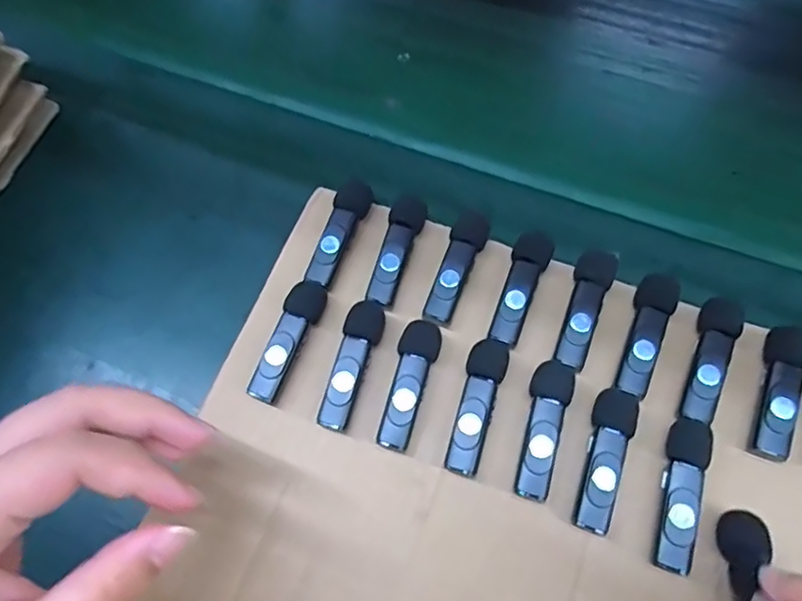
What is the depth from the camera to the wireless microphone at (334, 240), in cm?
31.5
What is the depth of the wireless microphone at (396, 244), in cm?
31.1
